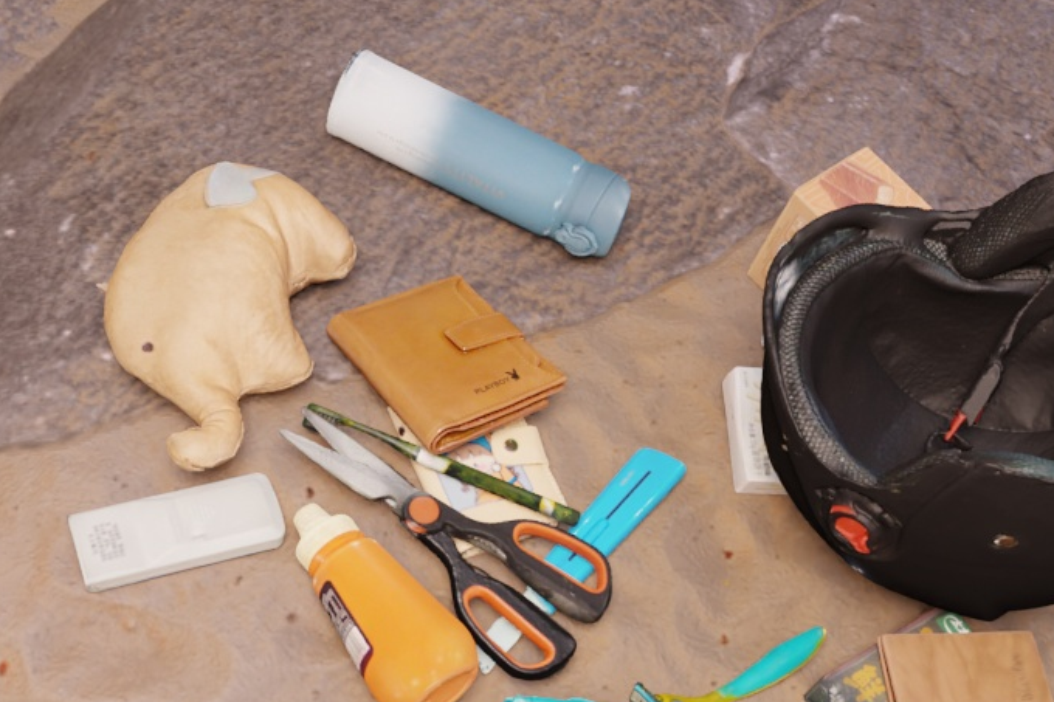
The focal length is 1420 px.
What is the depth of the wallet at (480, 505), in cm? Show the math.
Opposite edges: (386, 409), (562, 494)
Actual span parallel to the image plane ~ 12.6 cm
Span in the image = sqrt((562 - 386)**2 + (494 - 409)**2) = 195 px
Distance from the camera = focal length * actual span / span in the image = 1420 * 12.6 / 195 = 91.8 cm
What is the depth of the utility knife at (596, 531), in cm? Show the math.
Opposite edges: (670, 454), (479, 665)
Actual span parallel to the image plane ~ 17.9 cm
Span in the image = sqrt((670 - 479)**2 + (665 - 454)**2) = 285 px
Distance from the camera = focal length * actual span / span in the image = 1420 * 17.9 / 285 = 89.2 cm
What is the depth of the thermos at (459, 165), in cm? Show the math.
Opposite edges: (336, 86), (620, 228)
Actual span parallel to the image plane ~ 22.3 cm
Span in the image = sqrt((620 - 336)**2 + (228 - 86)**2) = 318 px
Distance from the camera = focal length * actual span / span in the image = 1420 * 22.3 / 318 = 99.6 cm
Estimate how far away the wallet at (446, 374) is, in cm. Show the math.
Opposite edges: (328, 326), (564, 381)
Actual span parallel to the image plane ~ 15.7 cm
Span in the image = sqrt((564 - 328)**2 + (381 - 326)**2) = 242 px
Distance from the camera = focal length * actual span / span in the image = 1420 * 15.7 / 242 = 92.1 cm
